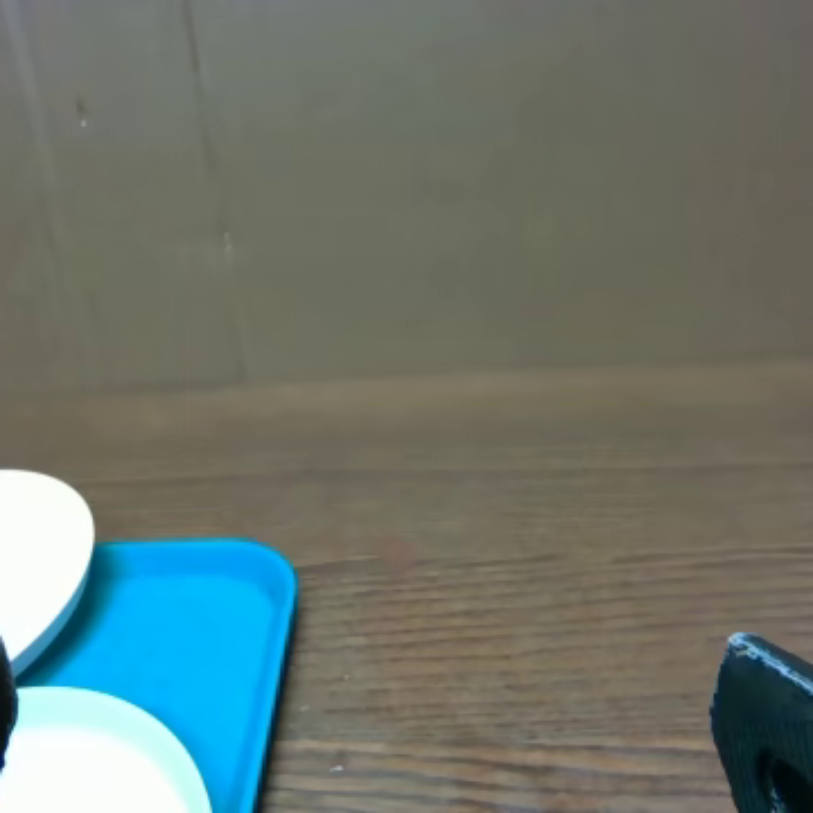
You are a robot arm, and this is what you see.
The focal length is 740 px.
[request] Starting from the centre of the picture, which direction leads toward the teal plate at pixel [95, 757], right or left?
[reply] left
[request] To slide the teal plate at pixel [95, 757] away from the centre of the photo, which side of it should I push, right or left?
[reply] right
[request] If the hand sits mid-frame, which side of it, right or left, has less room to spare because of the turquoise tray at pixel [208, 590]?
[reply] left
